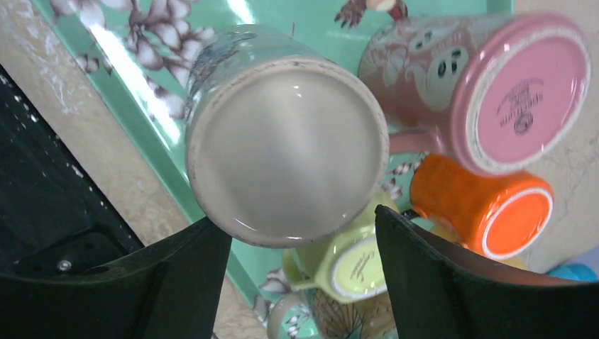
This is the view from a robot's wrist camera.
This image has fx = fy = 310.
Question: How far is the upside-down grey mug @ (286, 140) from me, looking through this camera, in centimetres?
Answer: That's 9.5 centimetres.

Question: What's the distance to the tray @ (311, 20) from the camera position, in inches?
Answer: It's roughly 8.8 inches from the lens.

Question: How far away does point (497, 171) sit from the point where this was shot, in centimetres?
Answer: The camera is 16.8 centimetres from point (497, 171).

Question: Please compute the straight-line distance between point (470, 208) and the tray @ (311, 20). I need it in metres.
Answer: 0.190 metres or so.

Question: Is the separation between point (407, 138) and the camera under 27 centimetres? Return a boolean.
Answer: true

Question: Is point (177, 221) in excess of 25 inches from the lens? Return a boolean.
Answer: false

